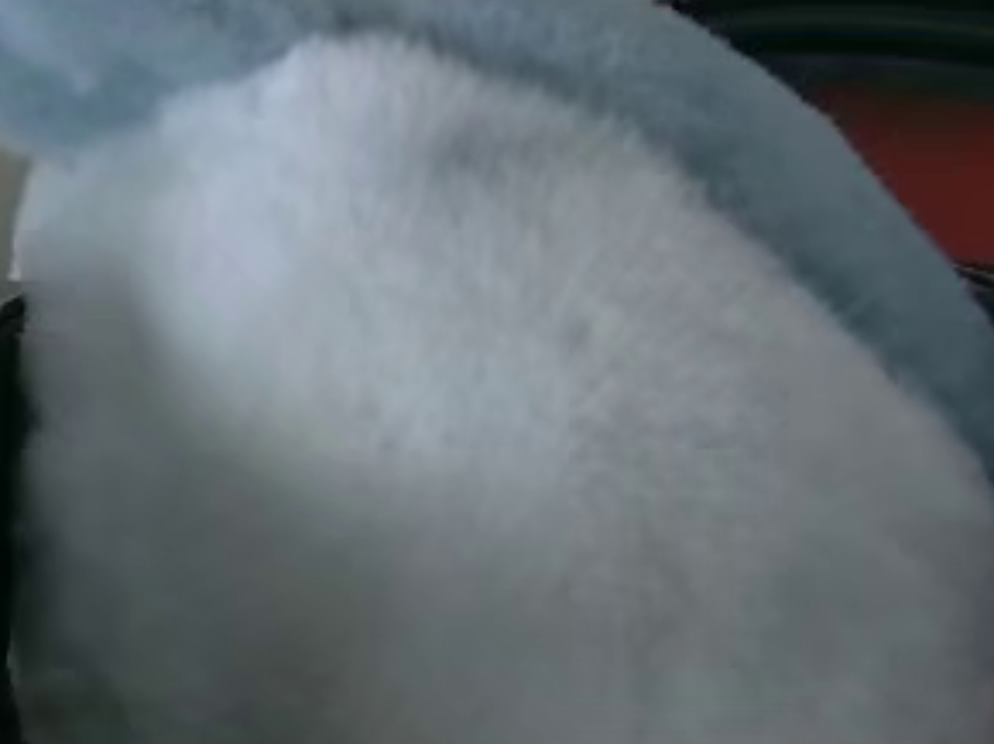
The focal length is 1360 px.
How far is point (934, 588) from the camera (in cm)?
7.7
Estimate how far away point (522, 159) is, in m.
0.081
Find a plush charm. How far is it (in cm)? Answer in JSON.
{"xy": [536, 481], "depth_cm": 7.6}
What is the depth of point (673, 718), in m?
0.074
